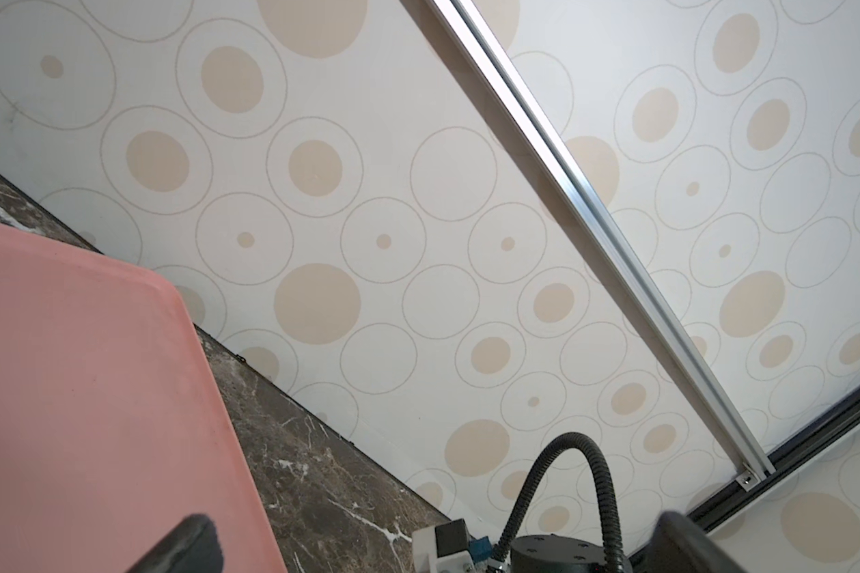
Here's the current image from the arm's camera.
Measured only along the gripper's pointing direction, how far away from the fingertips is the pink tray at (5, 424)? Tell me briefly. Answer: 6.4 in from the fingertips.
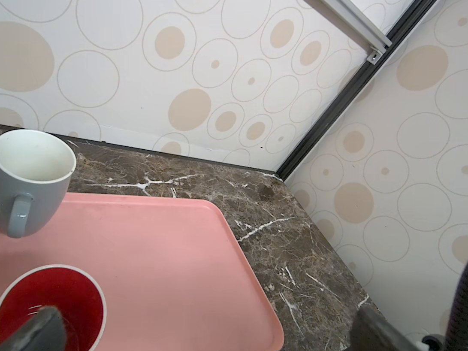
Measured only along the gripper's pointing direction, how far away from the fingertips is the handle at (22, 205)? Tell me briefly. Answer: 6.7 in from the fingertips.
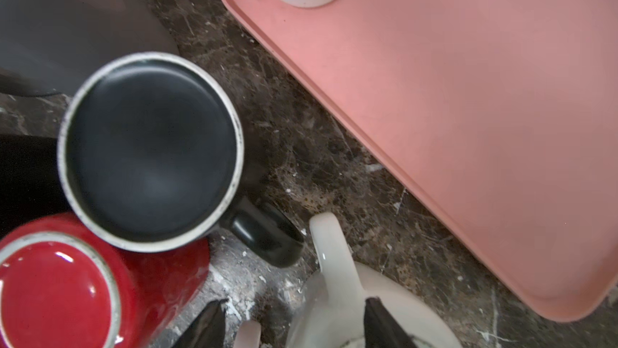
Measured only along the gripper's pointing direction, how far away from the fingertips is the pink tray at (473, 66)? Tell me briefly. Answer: 5.9 in from the fingertips.
